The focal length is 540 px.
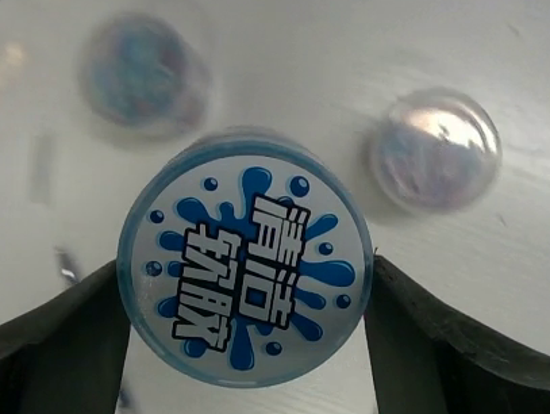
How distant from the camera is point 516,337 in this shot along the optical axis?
30.1 cm

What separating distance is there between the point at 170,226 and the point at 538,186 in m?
0.243

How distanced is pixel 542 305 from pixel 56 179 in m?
0.293

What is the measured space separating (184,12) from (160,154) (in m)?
0.085

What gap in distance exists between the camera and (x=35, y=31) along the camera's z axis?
32.1 centimetres

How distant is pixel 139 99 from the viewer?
0.899 ft

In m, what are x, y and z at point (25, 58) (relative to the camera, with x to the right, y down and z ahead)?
(-0.153, -0.091, 0.322)

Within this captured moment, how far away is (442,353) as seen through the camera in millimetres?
83

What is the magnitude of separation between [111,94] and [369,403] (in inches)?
8.80

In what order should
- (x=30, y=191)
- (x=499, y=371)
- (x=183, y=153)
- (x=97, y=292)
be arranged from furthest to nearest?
(x=30, y=191)
(x=183, y=153)
(x=97, y=292)
(x=499, y=371)

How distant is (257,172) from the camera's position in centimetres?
12.8

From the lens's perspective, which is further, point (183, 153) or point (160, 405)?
point (160, 405)

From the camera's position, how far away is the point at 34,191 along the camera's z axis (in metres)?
0.323

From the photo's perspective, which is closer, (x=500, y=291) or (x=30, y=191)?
(x=500, y=291)

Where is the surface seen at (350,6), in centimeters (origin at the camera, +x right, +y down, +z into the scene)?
(4.4, -11.6, 30.6)

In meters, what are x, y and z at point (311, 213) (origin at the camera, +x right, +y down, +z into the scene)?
(0.009, 0.001, 0.130)

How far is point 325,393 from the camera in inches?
12.22

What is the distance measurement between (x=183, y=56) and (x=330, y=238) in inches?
6.61

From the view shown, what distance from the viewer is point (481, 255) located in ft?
0.991

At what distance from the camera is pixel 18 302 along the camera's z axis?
1.065 feet

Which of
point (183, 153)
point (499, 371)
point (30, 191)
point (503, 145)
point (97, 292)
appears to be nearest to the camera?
point (499, 371)

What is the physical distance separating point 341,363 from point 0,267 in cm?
21.4

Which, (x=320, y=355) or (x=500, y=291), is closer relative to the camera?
(x=320, y=355)
